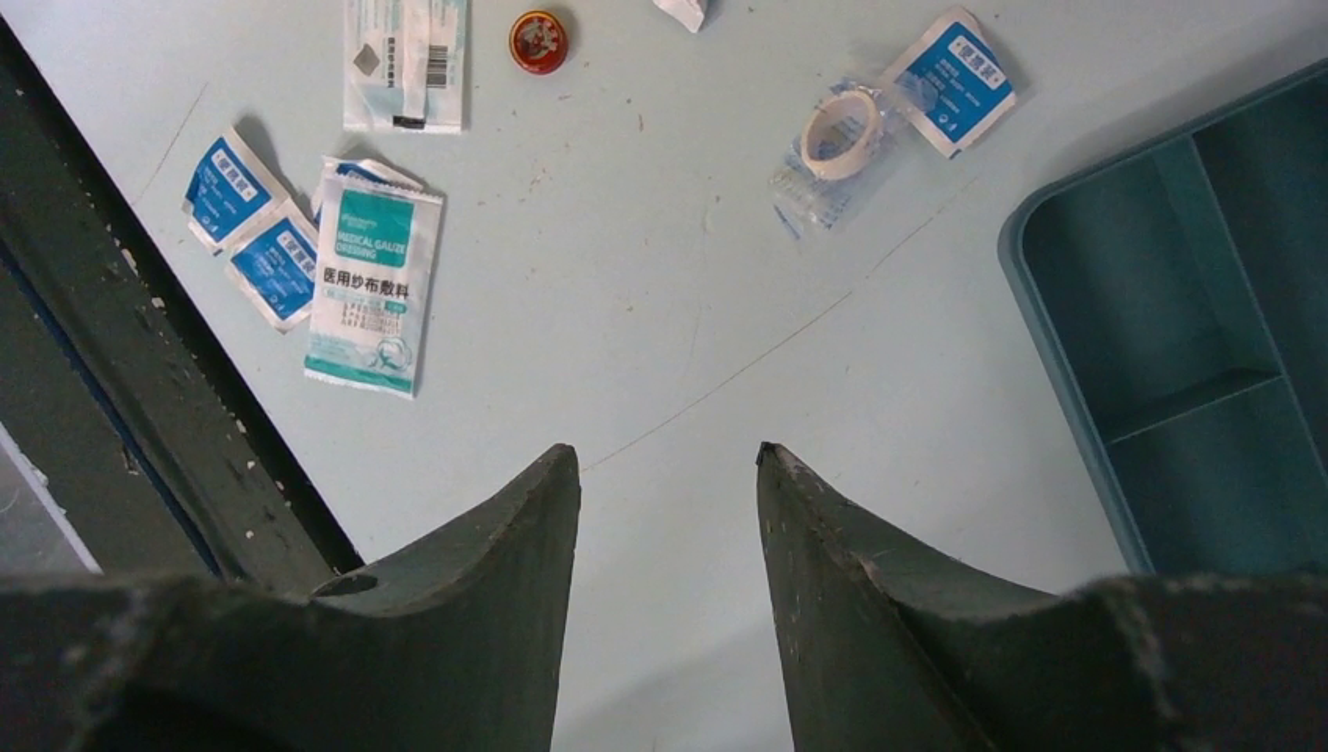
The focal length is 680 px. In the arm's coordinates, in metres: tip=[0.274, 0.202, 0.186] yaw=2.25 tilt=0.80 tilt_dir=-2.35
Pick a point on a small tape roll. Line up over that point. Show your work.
Small tape roll: pixel (851, 102)
Spot straight below the gripper: (709, 382)
Gap right in the picture ~ 0.060 m
Gap up in the picture ~ 0.121 m
Picture right, in the arm's axes = (cos(yaw), sin(yaw)) = (cos(2.25), sin(2.25)) = (-0.628, 0.778)
Picture up, in the arm's axes = (-sin(yaw), cos(yaw)) = (-0.778, -0.628)
Move = gap right * picture right + gap up * picture up = 0.060 * (-0.628, 0.778) + 0.121 * (-0.778, -0.628) = (-0.132, -0.029) m
New position = tip + move = (0.274, 0.202) + (-0.132, -0.029) = (0.142, 0.173) m
Distance to move = sqrt((-0.132)**2 + (-0.029)**2) = 0.135 m
Lined up to begin with (within 0.02 m)? 0.135 >= 0.02, so no
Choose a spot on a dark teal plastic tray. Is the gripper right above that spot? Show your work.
Dark teal plastic tray: pixel (1164, 254)
Spot straight below the gripper: (709, 382)
Gap right in the picture ~ 0.194 m
Gap up in the picture ~ 0.058 m
Picture right, in the arm's axes = (cos(yaw), sin(yaw)) = (cos(2.25), sin(2.25)) = (-0.628, 0.778)
Picture up, in the arm's axes = (-sin(yaw), cos(yaw)) = (-0.778, -0.628)
Move = gap right * picture right + gap up * picture up = 0.194 * (-0.628, 0.778) + 0.058 * (-0.778, -0.628) = (-0.167, 0.115) m
New position = tip + move = (0.274, 0.202) + (-0.167, 0.115) = (0.107, 0.317) m
Distance to move = sqrt((-0.167)**2 + 0.115**2) = 0.203 m
Lined up (within 0.02 m)? 0.203 >= 0.02, so no
